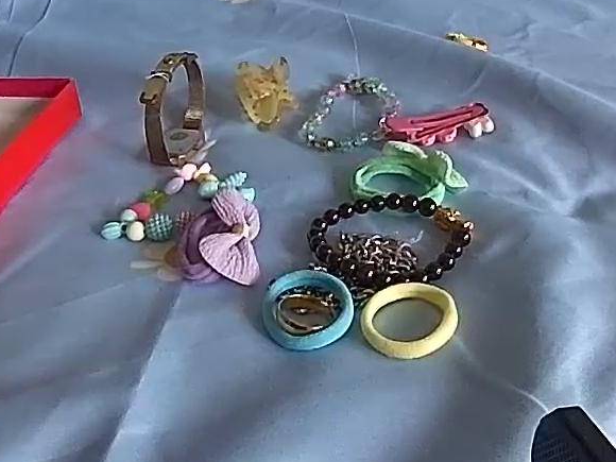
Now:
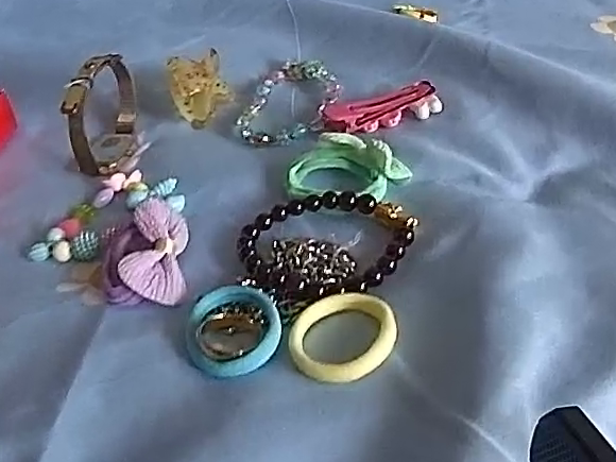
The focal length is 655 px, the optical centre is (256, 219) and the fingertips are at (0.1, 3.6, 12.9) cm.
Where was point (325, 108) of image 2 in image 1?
[387, 120]
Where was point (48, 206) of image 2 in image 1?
[116, 191]
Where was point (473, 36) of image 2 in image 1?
[522, 67]
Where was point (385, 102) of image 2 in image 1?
[441, 119]
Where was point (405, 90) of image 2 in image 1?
[460, 110]
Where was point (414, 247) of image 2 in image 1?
[470, 248]
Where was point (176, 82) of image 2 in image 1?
[246, 85]
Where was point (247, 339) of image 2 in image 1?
[320, 318]
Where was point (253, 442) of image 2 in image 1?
[329, 406]
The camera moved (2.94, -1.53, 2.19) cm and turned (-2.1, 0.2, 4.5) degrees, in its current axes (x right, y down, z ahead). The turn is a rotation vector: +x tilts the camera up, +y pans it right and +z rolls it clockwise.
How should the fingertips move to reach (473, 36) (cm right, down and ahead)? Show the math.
Match in image 1: (522, 67)
Lens distortion: too large to triangulate
Estimated depth ~ 32.9 cm
Right of the camera ~ 11.6 cm
Down from the camera ~ -9.8 cm
Offset = (right, down, depth) - fingertips = (11.6, -9.8, 32.9) - (0.1, 3.6, 12.9) = (11.5, -13.4, 20.0) cm
Between the fingers? no
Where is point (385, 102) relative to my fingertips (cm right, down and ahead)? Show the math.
Match in image 1: (441, 119)
Lens distortion: too large to triangulate
Estimated depth ~ 31.2 cm
Right of the camera ~ 6.3 cm
Down from the camera ~ -5.7 cm
Offset = (right, down, depth) - fingertips = (6.3, -5.7, 31.2) - (0.1, 3.6, 12.9) = (6.2, -9.3, 18.3) cm
Between the fingers? no
